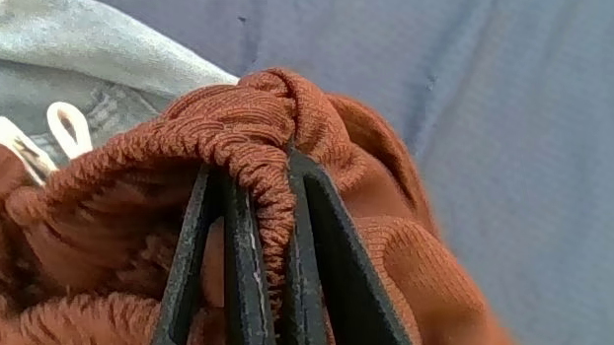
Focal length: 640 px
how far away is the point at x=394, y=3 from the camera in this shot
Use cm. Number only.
41.2
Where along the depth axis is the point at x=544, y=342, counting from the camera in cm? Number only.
40.5
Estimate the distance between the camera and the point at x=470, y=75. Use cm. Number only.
42.4
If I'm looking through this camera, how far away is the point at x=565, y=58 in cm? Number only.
45.2
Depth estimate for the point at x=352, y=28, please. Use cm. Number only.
39.9
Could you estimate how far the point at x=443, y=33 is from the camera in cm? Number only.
42.2
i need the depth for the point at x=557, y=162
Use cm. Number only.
43.4
